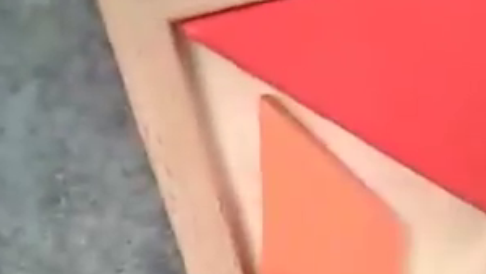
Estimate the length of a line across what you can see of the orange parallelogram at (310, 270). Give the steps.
Real size ~ 2.9 cm
Edge pixels: (260, 270), (404, 270)
Size in the image = 404 - 260 = 144 px
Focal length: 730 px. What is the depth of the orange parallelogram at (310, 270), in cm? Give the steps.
Depth = focal length * real size / size in the image = 730 * 2.9 / 144 = 14.7 cm
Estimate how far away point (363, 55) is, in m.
0.125
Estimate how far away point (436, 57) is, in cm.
12.6
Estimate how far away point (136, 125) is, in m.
0.134
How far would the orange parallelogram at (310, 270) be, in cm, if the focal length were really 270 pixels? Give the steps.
Depth = focal length * real size / size in the image = 270 * 2.9 / 144 = 5.4 cm
